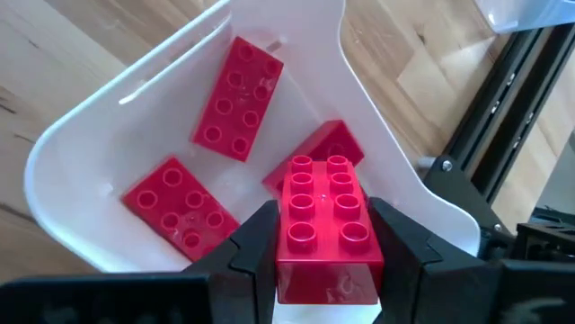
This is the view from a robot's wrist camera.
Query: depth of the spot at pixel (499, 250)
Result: 193 mm
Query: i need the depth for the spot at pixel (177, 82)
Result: 168 mm
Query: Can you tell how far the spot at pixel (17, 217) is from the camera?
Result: 142 mm
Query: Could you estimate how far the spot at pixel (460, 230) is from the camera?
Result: 208 mm
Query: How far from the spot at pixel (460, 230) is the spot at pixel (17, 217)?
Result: 266 mm
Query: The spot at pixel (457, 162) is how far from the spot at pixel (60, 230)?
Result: 271 mm
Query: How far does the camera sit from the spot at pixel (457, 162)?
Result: 252 mm
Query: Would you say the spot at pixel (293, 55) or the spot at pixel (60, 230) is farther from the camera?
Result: the spot at pixel (293, 55)
